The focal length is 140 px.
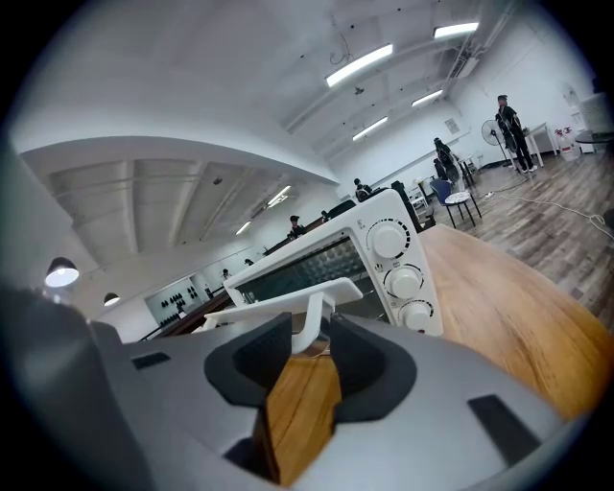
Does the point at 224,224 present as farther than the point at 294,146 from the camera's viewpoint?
Yes

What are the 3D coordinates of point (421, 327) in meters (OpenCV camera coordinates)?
(0.158, 0.118, 0.160)

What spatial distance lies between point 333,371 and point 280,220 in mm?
5918

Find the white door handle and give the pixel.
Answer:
(309, 321)

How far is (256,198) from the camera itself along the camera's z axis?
5.02 metres

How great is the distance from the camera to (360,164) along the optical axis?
14.425ft

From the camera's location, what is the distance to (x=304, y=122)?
2608 mm

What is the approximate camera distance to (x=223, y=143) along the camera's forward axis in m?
1.05

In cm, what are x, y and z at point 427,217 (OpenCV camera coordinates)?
(115.4, -27.2, 119.5)

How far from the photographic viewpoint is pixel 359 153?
168.18 inches

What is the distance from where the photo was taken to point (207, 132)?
928 mm

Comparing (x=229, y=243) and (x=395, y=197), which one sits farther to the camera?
(x=229, y=243)

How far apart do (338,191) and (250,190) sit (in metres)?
2.96

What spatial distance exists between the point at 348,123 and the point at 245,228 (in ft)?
18.29

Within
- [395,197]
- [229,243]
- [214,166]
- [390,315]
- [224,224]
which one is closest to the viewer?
[395,197]

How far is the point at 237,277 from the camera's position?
11.84 inches

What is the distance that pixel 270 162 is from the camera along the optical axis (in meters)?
1.71

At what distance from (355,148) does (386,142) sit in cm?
104.3
